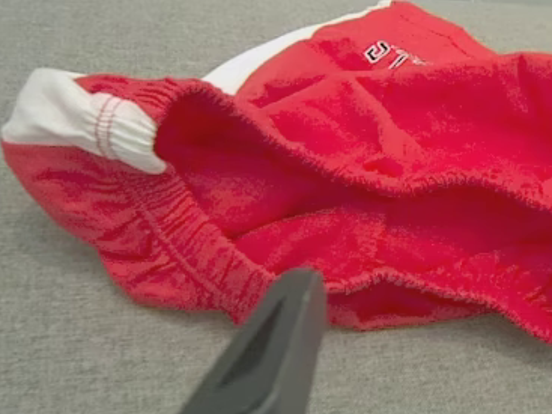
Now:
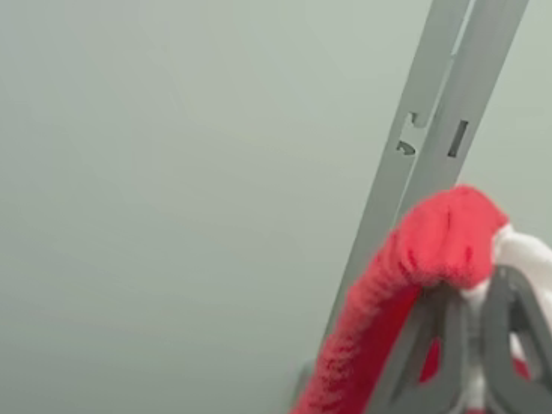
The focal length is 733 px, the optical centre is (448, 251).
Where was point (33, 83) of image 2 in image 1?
out of view
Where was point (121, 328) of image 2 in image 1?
out of view
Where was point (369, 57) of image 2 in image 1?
out of view
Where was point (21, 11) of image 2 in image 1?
out of view
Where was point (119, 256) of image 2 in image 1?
out of view
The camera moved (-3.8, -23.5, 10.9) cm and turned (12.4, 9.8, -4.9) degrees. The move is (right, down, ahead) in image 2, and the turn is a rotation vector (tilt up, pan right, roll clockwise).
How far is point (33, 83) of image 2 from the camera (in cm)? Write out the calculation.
Match in image 1: out of view, so can't triangulate
Depth ~ 48.3 cm
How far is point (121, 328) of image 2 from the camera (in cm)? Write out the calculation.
Match in image 1: out of view, so can't triangulate
Depth ~ 60.9 cm
